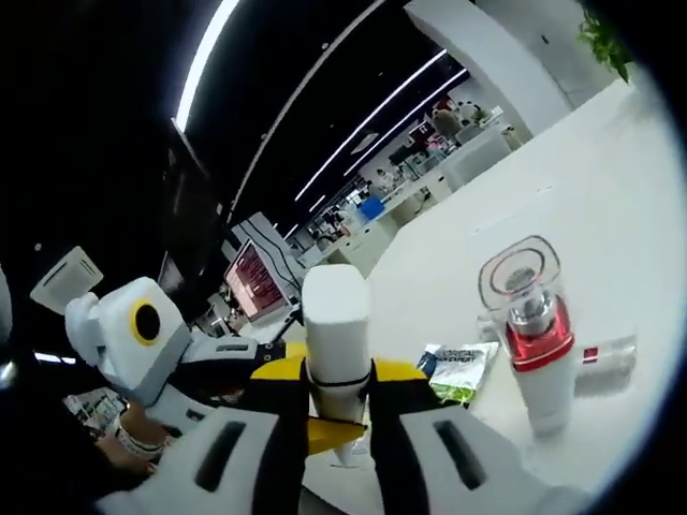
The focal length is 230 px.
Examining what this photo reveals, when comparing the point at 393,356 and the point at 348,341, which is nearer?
the point at 348,341

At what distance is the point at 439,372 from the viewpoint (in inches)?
9.44

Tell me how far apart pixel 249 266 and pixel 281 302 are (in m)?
0.159

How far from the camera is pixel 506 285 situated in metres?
0.073

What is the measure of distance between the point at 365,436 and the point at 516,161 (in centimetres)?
93.9

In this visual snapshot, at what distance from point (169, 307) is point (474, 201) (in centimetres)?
81.9

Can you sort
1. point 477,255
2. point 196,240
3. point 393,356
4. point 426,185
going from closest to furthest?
point 393,356
point 477,255
point 196,240
point 426,185

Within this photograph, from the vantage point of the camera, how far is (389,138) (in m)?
4.501

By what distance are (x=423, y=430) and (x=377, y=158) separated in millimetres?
5242

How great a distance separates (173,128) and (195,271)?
1.680ft

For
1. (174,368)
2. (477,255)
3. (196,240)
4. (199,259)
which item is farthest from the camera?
(199,259)

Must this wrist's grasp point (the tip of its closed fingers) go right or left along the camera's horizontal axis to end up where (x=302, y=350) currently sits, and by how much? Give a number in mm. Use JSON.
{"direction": "left", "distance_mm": 37}

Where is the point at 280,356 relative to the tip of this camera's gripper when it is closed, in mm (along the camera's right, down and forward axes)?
(-52, 12, 12)

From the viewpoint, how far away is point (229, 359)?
5.25 inches

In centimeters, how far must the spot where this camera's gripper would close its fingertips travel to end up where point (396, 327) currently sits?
32.2

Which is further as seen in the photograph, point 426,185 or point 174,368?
point 426,185

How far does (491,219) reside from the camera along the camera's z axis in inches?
18.53

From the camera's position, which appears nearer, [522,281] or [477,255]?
[522,281]

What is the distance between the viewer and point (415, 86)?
12.476 feet

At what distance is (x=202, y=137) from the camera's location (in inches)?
76.05

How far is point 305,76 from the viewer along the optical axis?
2038mm

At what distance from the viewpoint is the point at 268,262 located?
61.2 centimetres

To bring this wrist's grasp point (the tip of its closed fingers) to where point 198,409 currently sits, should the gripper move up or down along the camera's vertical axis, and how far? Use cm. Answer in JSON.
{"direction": "down", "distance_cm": 3.1}

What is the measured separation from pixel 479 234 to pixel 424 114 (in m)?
5.032

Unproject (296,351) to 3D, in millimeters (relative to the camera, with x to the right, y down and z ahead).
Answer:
(-29, 63, 140)

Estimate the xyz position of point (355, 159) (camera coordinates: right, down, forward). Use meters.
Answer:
(0.337, -2.197, 4.736)

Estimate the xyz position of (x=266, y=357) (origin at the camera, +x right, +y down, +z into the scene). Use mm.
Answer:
(-51, 69, 139)
